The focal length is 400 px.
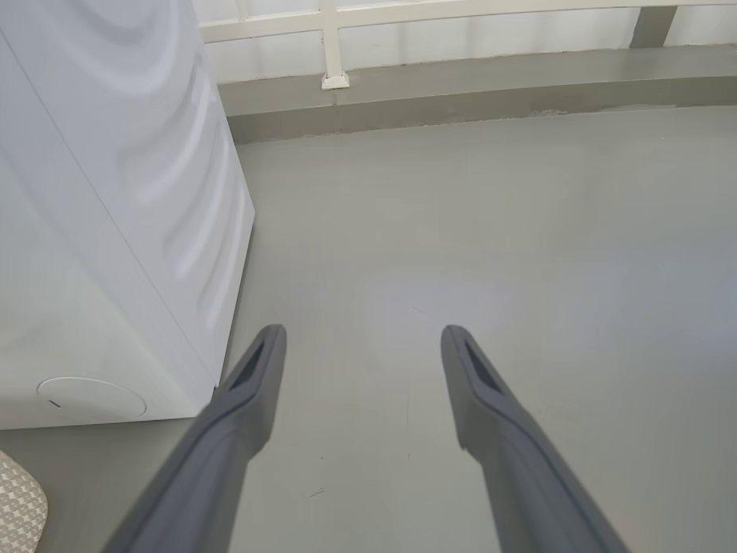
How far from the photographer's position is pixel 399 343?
1.658ft

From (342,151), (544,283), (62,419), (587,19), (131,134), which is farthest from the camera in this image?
(587,19)

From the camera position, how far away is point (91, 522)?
1.252 feet

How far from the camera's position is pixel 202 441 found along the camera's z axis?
0.063m

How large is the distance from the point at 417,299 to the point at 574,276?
0.227m

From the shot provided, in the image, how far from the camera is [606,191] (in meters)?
0.700

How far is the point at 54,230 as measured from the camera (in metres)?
0.236

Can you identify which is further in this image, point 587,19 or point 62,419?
point 587,19

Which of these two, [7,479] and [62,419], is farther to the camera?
[62,419]

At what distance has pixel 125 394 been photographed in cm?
38.8

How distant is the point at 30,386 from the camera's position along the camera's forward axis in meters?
0.365

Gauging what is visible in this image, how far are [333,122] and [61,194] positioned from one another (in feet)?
2.384

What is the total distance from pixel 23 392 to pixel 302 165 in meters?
0.619

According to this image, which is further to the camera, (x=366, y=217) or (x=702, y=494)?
(x=366, y=217)

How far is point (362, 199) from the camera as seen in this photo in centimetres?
73.4

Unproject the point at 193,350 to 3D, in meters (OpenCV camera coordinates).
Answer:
(-0.189, 0.081, 0.414)

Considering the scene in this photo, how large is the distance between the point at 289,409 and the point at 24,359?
26.3cm

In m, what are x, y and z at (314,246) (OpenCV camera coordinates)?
(-0.090, -0.049, 0.650)

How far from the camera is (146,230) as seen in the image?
33.9 centimetres

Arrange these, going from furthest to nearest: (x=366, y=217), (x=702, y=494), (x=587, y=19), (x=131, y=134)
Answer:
(x=587, y=19)
(x=366, y=217)
(x=702, y=494)
(x=131, y=134)

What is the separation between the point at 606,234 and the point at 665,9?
857 millimetres

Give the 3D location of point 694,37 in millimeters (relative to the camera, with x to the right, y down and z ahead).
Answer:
(910, -667, 1074)

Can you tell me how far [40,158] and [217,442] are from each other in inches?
10.22
